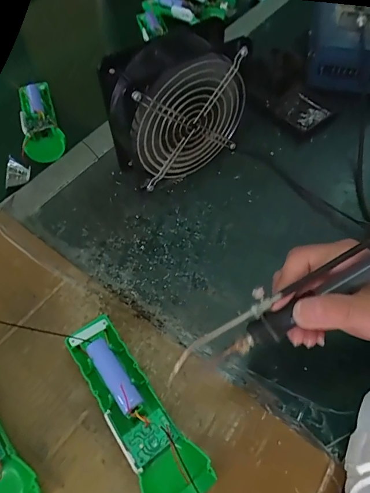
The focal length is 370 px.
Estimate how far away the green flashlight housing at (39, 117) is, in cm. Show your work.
Opposite edges: (39, 82), (45, 163)
Physical size ≈ 10.7 cm
Size in pixels = √((45 - 39)² + (163 - 82)²) = 81 px
Distance from the camera = focal length · physical size / size in pixels = 370 · 10.7 / 81 = 48.9 cm
